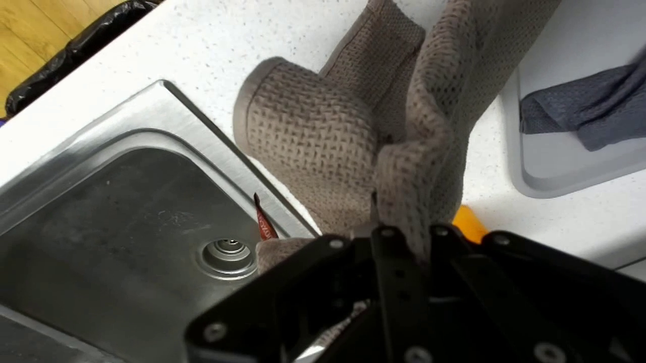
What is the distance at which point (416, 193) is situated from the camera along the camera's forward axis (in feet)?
0.427

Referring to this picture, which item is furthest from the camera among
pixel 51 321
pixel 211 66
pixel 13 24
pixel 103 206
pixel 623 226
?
pixel 13 24

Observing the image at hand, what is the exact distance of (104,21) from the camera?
0.621 m

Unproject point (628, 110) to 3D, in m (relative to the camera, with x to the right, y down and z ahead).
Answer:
(0.274, -0.061, 0.335)

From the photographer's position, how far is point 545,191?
429 millimetres

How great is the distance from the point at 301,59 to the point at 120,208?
414 millimetres

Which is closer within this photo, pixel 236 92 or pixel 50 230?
pixel 236 92

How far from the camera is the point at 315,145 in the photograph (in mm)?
155

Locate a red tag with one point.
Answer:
(263,222)

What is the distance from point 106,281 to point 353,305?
662 millimetres

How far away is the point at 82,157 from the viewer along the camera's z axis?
0.357 m

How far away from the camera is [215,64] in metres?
0.319

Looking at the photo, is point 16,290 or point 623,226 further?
point 16,290

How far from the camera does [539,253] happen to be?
0.113 m

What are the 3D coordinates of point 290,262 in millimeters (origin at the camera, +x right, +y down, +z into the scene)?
(-11, 25, 109)

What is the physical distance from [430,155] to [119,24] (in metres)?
0.670

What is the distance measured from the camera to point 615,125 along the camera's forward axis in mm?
350

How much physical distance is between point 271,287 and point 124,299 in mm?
691
